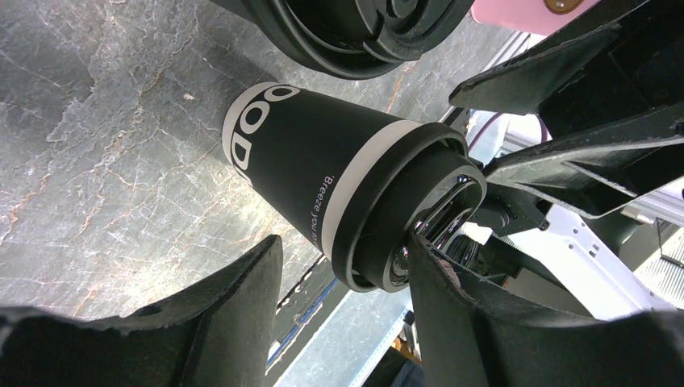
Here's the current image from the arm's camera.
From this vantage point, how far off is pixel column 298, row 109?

Close to 17.5 centimeters.

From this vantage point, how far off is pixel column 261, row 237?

Close to 27.5 centimeters.

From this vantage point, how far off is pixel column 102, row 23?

Close to 13.5 centimeters.

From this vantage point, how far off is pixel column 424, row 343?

Close to 11.1 centimeters.

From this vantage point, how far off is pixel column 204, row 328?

Close to 6.6 centimeters.

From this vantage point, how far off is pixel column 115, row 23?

Close to 13.8 centimeters.

